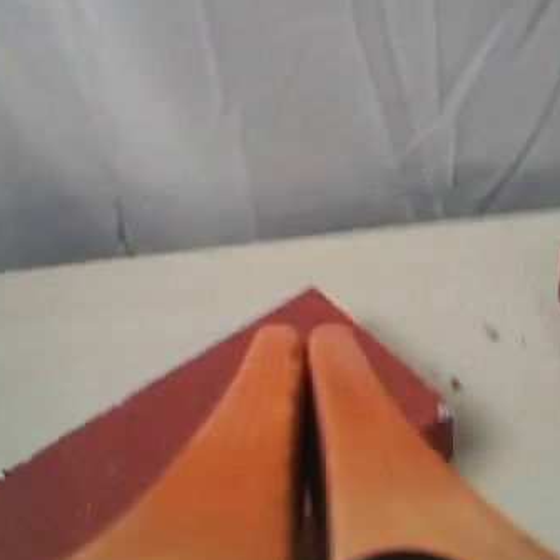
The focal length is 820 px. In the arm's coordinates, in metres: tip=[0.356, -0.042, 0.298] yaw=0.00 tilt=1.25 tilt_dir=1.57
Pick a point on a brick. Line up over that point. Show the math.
Brick: at (101, 485)
Spot straight below the gripper: below the image
Gap right in the image ≈ -0.104 m
Gap up in the image ≈ 0.148 m
Image right, in the arm's axes = (cos(yaw), sin(yaw)) = (cos(0.00), sin(0.00)) = (1.000, 0.000)
Image up, in the arm's axes = (-sin(yaw), cos(yaw)) = (0.000, 1.000)
Move = gap right × image right + gap up × image up = -0.104 × (1.000, 0.000) + 0.148 × (0.000, 1.000) = (-0.104, 0.148) m
Target = tip + move = (0.356, -0.042) + (-0.104, 0.148) = (0.252, 0.106) m
Distance to move = √((-0.104)² + 0.148²) = 0.181 m
Lined up before the move (within 0.02 m)? 0.181 ≥ 0.02, so no
